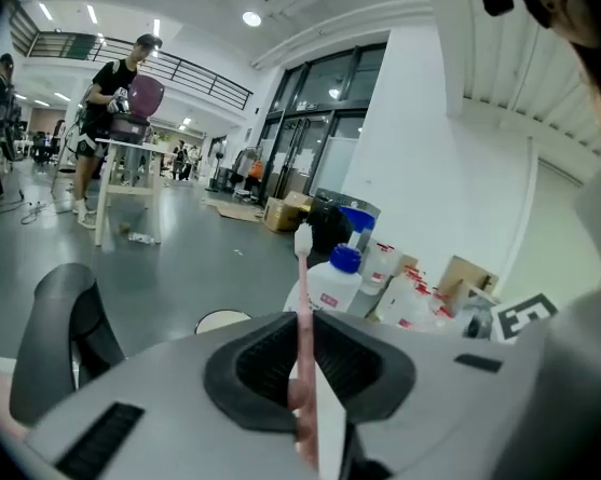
Depth estimate for point column 164, row 186, please. (in m) Tell me briefly. -> Point column 164, row 186 sits 3.07 meters from the camera.
From point column 332, row 192, how far is point column 216, row 291, in m? Answer in a sentence. -> A string stretched from point column 332, row 192 to point column 216, row 291 would measure 1.32 meters.
camera to point column 408, row 177 distance pls
(in m) Tell me briefly. -> Point column 408, row 177 is at a depth of 1.74 meters.
I'd like the distance from the camera to point column 317, row 139. (in m) Answer in a sentence. -> The estimated depth of point column 317, row 139 from the camera is 3.02 meters.
Of point column 419, row 259 and point column 216, row 291, which has the smaller depth? Answer in a sentence. -> Weighing point column 419, row 259 against point column 216, row 291 for camera distance, the nearer is point column 216, row 291.
